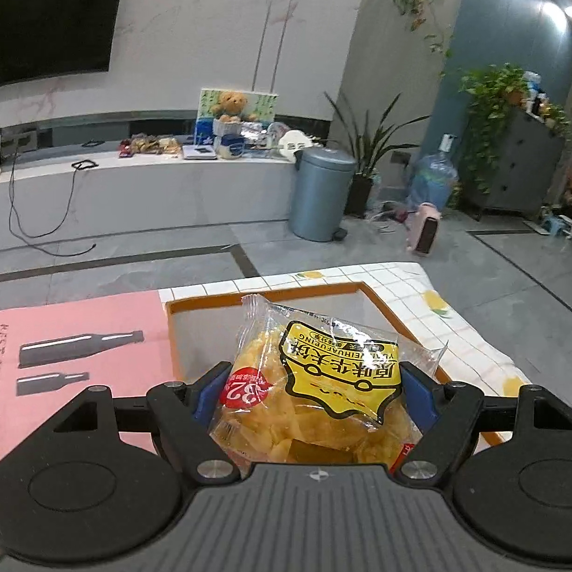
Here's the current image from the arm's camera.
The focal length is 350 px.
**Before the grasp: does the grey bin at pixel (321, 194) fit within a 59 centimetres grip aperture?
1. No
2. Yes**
2

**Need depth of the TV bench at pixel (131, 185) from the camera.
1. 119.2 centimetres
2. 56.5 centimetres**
1

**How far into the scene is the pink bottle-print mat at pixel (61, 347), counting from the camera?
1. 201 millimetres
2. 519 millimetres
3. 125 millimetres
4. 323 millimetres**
4

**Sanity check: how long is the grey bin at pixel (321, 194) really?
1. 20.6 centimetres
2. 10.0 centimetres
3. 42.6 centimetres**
3

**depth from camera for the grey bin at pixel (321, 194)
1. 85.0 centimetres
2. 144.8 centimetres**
2

